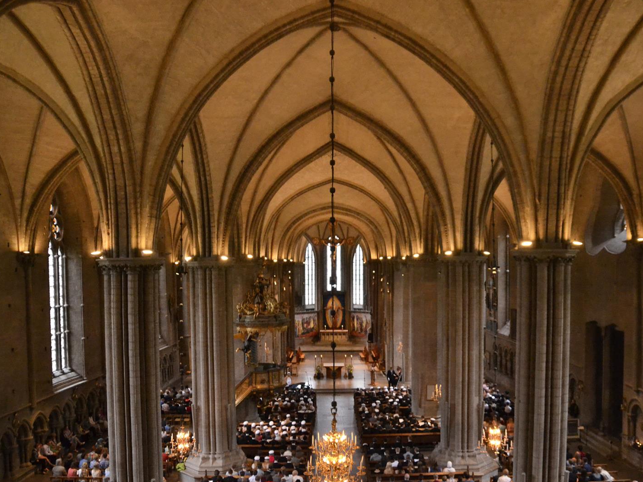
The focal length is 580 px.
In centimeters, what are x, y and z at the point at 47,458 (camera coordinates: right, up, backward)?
(-937, -745, -2018)

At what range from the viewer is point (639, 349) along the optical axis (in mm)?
19816

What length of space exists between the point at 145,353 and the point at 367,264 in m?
43.6

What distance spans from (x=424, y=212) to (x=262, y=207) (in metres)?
7.51

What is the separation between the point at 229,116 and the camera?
1780 cm

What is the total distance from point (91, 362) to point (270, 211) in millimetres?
14111

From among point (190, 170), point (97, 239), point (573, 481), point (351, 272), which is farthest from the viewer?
point (351, 272)

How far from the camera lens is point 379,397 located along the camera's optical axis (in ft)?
96.5

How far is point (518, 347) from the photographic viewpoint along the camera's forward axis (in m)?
12.8

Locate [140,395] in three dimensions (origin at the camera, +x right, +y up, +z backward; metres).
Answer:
(-3.95, -3.37, -12.78)

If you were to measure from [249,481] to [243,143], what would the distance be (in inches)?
413

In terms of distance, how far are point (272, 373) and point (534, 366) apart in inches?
498

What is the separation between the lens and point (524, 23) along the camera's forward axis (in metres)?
11.3

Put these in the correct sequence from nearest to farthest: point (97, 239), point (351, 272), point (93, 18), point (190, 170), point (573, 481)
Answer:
point (93, 18), point (573, 481), point (190, 170), point (97, 239), point (351, 272)

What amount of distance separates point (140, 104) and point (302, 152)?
512 inches

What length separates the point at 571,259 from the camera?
12331 millimetres

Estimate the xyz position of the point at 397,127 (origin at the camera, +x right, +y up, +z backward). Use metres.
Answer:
(2.60, 3.86, -19.50)

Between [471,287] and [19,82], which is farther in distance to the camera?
[471,287]

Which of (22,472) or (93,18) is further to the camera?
(22,472)

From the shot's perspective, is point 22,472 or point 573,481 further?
point 22,472

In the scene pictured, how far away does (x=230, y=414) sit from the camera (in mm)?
19732

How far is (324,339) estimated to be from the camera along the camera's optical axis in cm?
5602

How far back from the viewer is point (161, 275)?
32001mm
